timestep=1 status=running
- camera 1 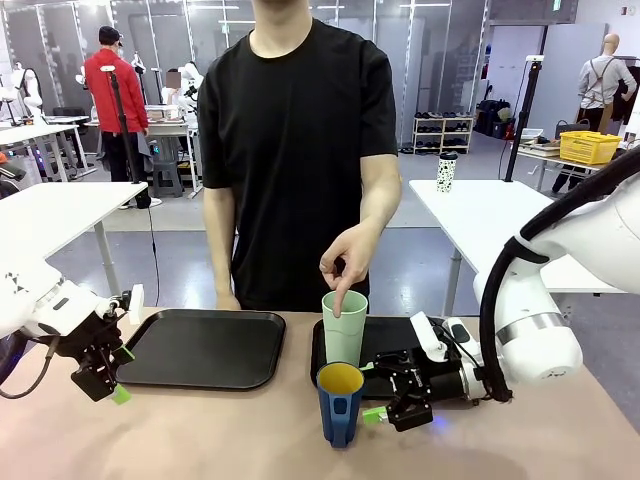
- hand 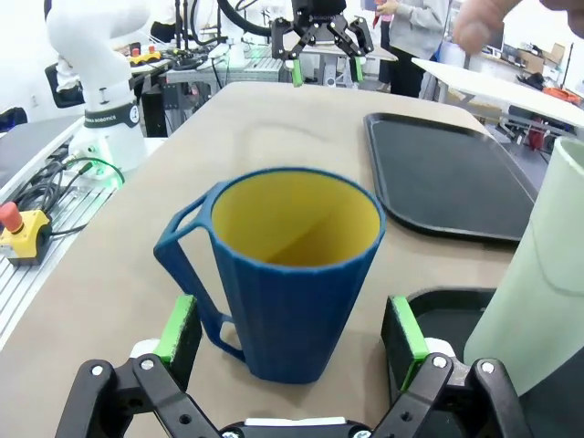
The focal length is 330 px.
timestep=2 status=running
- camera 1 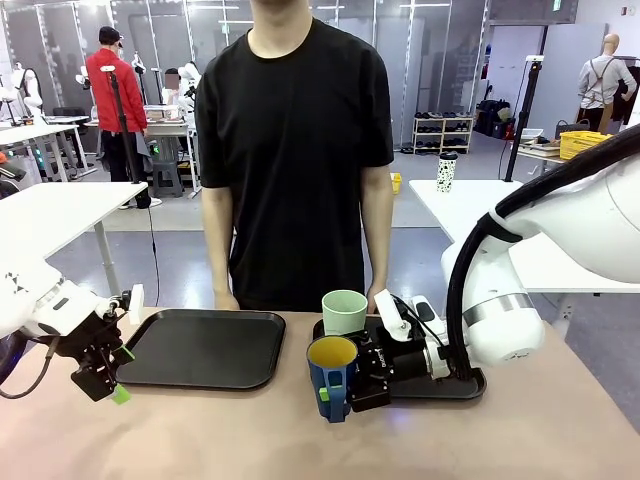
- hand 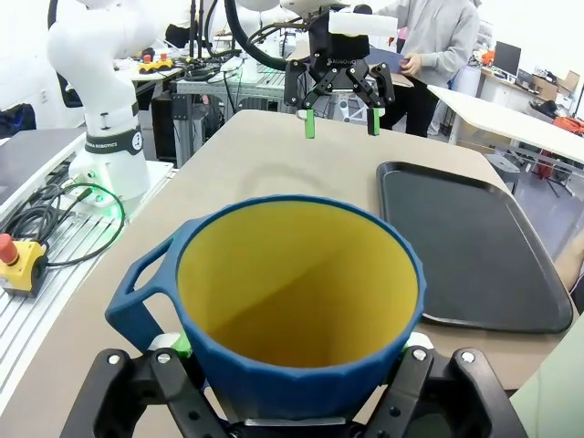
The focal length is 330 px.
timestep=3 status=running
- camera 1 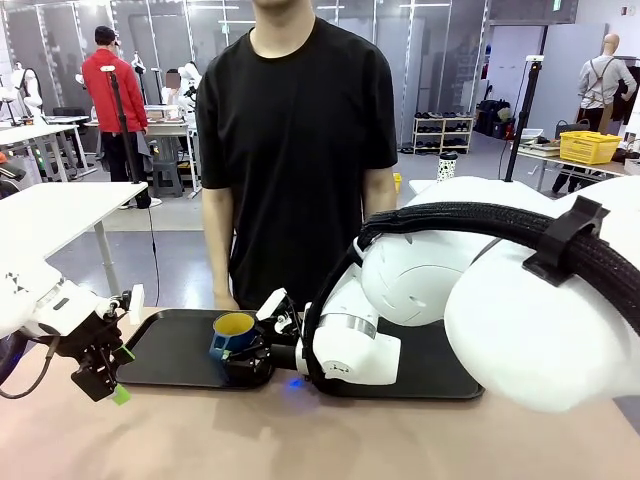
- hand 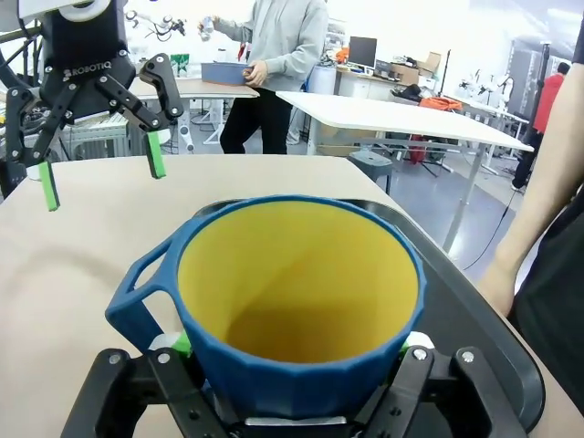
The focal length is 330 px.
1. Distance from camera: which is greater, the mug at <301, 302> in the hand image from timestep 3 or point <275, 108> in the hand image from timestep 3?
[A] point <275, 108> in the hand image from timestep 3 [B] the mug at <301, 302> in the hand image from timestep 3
A
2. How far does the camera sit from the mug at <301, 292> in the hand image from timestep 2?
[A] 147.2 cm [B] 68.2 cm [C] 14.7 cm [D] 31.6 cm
C
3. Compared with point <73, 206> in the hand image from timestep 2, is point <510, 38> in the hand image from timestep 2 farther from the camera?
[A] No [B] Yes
B
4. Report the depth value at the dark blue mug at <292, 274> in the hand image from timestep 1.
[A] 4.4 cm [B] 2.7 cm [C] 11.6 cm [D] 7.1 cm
C
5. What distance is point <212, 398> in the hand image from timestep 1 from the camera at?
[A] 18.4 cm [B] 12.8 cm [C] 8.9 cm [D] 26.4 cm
A
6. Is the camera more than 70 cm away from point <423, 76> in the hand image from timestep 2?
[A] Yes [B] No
A
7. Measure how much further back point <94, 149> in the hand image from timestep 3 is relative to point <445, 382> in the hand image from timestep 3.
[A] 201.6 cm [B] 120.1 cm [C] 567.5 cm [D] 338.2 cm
B
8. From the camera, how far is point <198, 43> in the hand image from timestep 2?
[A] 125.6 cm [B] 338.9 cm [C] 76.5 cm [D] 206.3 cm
D
